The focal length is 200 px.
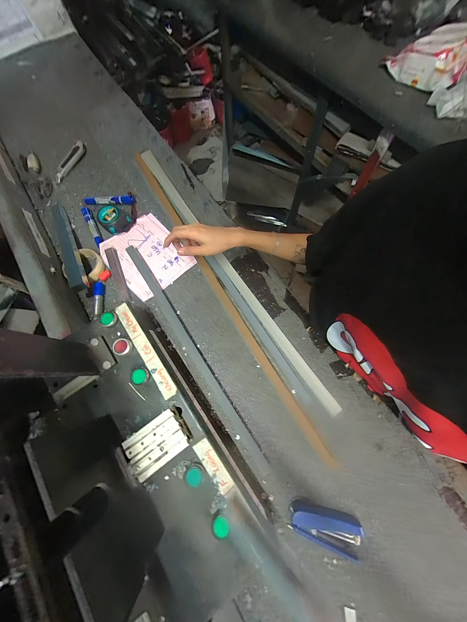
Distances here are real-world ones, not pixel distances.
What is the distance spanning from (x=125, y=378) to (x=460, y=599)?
0.61 metres

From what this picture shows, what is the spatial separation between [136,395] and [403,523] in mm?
488

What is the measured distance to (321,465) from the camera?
1.187ft

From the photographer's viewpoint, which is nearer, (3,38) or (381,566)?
(381,566)

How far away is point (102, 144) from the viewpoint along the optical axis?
567mm

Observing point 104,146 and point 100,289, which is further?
point 104,146

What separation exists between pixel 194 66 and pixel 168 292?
1.84m

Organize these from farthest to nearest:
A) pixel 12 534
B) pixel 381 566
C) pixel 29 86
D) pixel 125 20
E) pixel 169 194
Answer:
pixel 125 20 > pixel 29 86 > pixel 169 194 > pixel 381 566 > pixel 12 534

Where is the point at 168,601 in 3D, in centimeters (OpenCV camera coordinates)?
(-8.4, 37.7, 25.9)

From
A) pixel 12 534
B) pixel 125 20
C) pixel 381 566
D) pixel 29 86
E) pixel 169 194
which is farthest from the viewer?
pixel 125 20

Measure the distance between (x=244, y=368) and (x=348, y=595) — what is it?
37.1cm

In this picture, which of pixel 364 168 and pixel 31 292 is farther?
pixel 364 168

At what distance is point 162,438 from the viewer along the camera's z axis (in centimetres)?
29.0

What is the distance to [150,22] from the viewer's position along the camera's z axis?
3.357ft

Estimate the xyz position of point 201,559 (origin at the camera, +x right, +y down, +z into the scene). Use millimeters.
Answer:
(-43, 336, 269)

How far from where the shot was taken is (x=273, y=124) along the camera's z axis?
81.2 cm

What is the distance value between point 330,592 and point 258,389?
307 millimetres

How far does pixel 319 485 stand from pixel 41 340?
1.623 ft

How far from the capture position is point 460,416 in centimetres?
19.1

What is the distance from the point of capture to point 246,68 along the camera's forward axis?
32.75 inches

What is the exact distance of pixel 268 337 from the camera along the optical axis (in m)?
0.43

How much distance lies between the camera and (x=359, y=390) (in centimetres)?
39.3

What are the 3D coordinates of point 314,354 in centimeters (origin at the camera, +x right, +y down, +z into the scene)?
(17.2, 9.2, 42.1)
